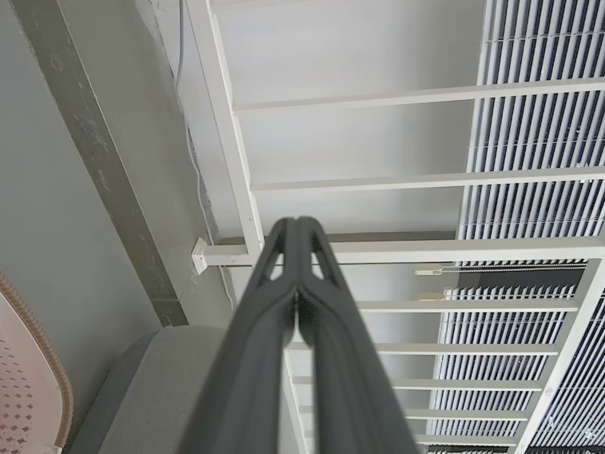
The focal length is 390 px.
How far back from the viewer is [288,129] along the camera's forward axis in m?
1.044

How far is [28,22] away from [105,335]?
560 mm

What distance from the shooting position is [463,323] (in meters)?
1.146

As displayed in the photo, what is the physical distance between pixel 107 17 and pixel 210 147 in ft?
1.441

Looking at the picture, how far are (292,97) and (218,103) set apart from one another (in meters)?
0.297

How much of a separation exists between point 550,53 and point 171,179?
0.823 m

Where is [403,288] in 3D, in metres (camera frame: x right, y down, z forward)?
(0.311, 0.187, 1.226)

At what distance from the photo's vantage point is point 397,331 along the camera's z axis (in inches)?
50.49

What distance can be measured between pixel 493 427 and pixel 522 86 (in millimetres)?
1212

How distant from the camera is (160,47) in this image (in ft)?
2.773

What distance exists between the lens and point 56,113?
2.034ft

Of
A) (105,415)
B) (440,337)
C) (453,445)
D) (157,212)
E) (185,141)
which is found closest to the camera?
(105,415)

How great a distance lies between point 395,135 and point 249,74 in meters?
0.411

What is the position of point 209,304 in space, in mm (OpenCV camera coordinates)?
(-262, 219, 1097)

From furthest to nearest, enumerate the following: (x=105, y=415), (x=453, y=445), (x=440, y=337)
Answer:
(x=453, y=445) → (x=440, y=337) → (x=105, y=415)

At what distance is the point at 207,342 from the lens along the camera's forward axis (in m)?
0.713

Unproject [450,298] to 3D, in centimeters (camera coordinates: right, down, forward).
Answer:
(41.7, 20.1, 113.0)

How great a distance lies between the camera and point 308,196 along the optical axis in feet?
3.739

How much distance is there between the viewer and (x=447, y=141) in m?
1.037

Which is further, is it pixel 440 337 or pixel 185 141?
pixel 440 337

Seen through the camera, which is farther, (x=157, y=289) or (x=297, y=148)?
(x=297, y=148)

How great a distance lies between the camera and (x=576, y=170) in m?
0.812
